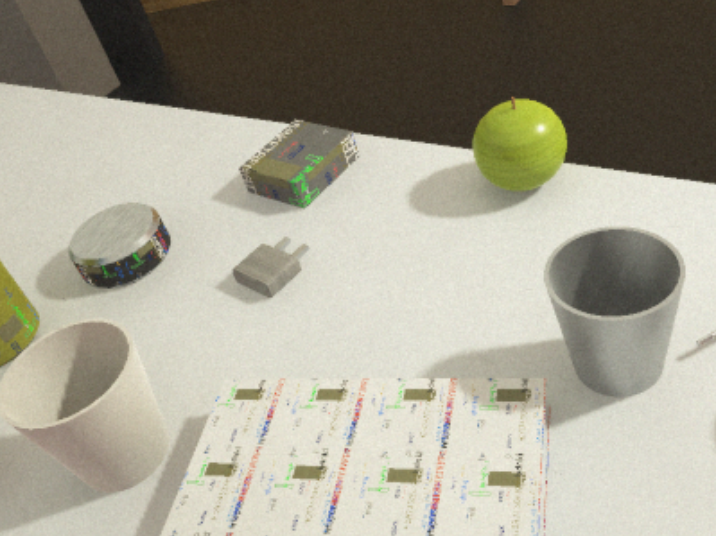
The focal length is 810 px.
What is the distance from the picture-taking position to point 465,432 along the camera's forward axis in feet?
1.58

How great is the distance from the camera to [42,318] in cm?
71.6

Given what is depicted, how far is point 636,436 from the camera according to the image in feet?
1.58

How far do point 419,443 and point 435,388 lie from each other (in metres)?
0.04

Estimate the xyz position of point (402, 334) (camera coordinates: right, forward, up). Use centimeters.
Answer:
(3.3, 59.3, -4.9)

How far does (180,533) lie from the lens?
0.48m

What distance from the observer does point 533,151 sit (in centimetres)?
63.4

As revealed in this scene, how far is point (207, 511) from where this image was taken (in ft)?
1.59

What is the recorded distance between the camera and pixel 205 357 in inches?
24.70

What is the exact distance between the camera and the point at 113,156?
0.90 m

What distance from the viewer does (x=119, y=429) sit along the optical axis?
51.2cm

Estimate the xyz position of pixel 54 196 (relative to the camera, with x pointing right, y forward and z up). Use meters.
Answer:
(-0.321, 0.870, 0.076)

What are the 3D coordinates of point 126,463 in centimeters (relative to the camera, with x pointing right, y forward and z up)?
(-15.0, 53.3, -12.7)
